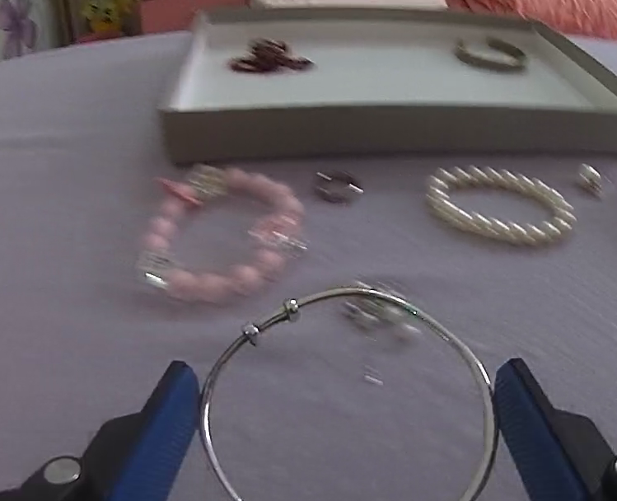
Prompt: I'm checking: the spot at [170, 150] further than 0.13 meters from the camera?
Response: Yes

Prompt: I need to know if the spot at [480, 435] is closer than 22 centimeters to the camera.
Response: Yes

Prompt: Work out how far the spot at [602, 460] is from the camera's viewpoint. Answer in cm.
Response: Around 6.8 centimeters

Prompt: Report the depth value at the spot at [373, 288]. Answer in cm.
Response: Around 21.3 centimeters

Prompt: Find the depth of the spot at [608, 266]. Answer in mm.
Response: Around 221 millimeters

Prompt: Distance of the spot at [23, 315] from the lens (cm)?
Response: Around 20.1 centimeters

